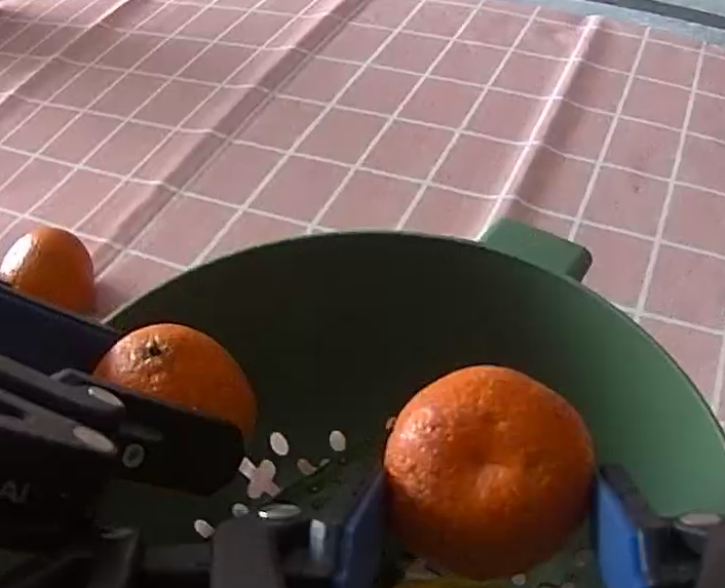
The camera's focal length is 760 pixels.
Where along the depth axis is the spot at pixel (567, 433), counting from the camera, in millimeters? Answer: 133 millimeters
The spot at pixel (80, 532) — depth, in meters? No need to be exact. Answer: 0.11 meters
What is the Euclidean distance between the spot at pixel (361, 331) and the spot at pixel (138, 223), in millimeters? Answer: 172 millimeters
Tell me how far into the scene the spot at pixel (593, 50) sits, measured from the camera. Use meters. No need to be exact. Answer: 0.45 meters
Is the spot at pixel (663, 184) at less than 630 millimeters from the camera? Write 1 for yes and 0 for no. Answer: 1
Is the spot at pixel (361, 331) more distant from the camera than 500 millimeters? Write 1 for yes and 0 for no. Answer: 0
